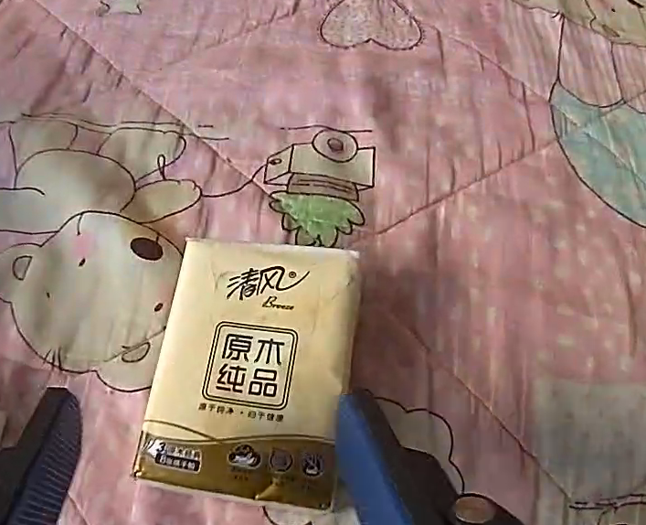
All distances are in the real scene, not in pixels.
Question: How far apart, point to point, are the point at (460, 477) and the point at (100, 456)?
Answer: Around 10.4cm, point to point.

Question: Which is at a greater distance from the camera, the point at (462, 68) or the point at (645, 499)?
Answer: I think the point at (462, 68).

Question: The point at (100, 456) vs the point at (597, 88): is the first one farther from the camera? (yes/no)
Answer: No

